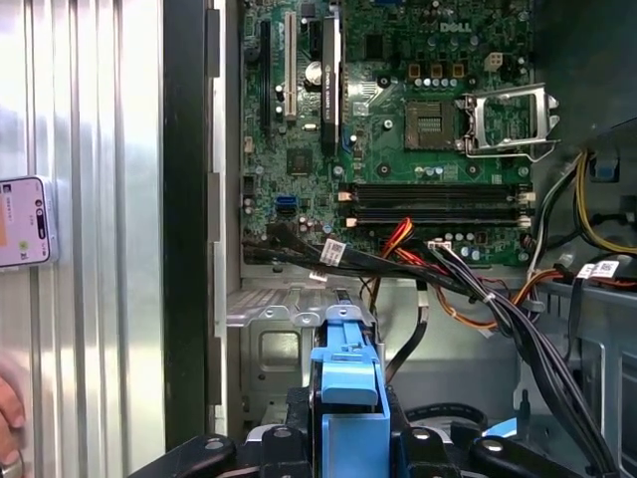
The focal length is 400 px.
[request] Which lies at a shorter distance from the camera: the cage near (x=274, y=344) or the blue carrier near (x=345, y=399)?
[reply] the blue carrier
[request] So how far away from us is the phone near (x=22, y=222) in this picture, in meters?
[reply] around 0.340 m
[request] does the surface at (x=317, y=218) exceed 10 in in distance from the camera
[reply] yep
